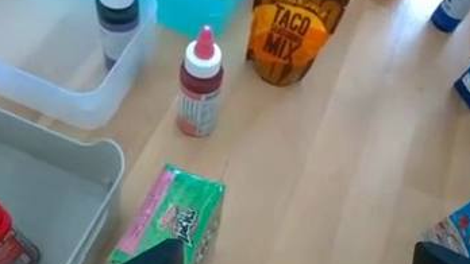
Operator: If the robot was trying to centre the grey bin at (50, 174), did its aim overshoot to the right?
Robot: yes
Operator: Scanning the gripper right-to-left across the camera view, does it line up with the red-capped bottle at (203, 57) before or after crossing where it is now?
Robot: after
Operator: Sweeping right in the camera image, does the gripper travel toward or away from the red-capped bottle at (203, 57)?
Robot: away from
